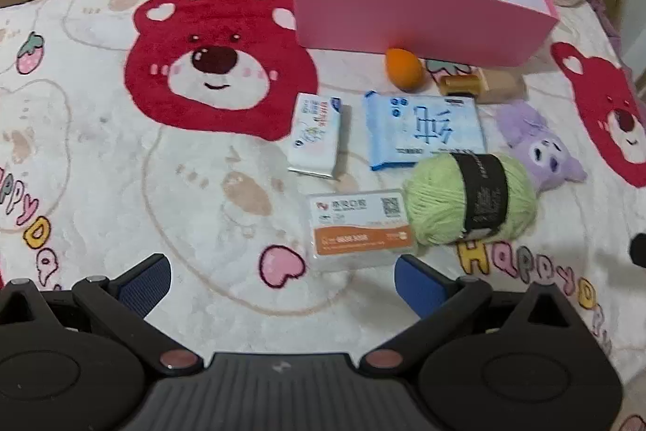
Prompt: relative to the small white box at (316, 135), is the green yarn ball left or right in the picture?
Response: right

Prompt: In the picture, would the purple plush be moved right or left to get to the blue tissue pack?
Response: left

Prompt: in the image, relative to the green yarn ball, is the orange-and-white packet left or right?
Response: left

